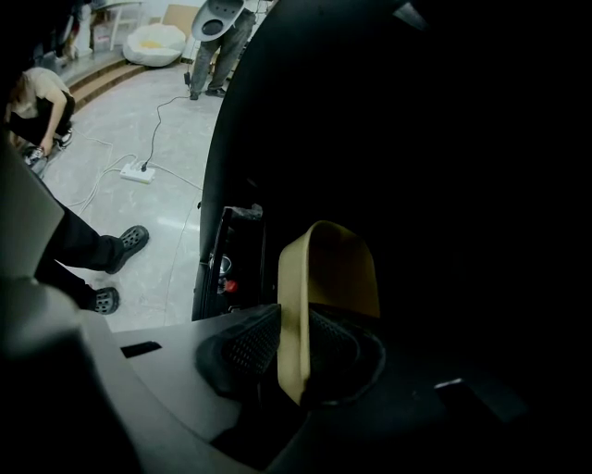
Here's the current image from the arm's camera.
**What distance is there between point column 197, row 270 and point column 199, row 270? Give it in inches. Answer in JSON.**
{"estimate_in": 1.5}

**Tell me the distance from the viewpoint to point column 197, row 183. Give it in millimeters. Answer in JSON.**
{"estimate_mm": 757}

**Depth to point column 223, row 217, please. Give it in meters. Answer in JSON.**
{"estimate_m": 0.197}

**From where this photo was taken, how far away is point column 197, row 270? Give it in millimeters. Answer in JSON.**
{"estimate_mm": 622}

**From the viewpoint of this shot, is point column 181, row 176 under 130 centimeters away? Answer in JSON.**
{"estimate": true}

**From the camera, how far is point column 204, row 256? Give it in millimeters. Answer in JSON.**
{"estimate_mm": 521}

